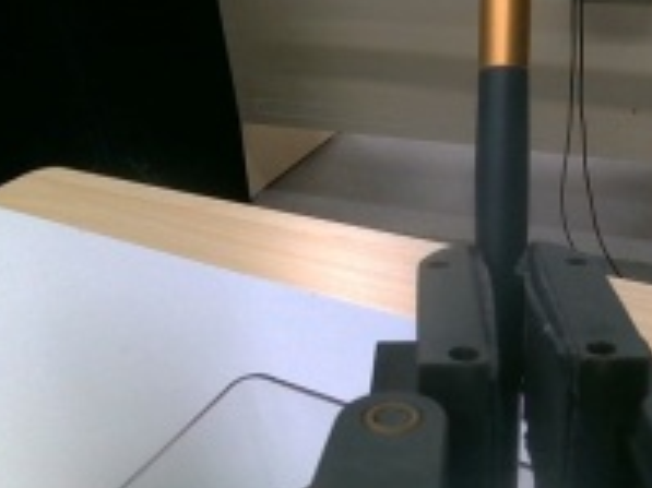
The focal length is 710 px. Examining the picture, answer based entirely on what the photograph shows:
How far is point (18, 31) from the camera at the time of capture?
1.41 metres

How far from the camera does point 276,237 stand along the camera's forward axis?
0.52 m

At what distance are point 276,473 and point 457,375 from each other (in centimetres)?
15.4

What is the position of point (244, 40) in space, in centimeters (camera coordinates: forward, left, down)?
(181.0, 19.2, -49.7)

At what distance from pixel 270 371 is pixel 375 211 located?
5.044ft

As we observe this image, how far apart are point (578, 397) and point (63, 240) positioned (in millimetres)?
491

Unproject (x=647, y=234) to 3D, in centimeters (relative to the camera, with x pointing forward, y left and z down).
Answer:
(151.2, -72.0, -2.3)

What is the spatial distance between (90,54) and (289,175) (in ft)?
2.73

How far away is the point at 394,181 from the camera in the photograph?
6.577ft

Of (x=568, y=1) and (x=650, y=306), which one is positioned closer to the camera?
(x=650, y=306)

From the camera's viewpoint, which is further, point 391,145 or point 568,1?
point 391,145

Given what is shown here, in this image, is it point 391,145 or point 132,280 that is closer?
point 132,280

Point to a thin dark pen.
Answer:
(499, 149)

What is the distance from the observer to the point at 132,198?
61.8cm

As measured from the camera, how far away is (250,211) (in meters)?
0.56

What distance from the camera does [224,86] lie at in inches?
55.36

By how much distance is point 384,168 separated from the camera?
2.08 m

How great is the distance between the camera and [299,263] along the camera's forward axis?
481mm
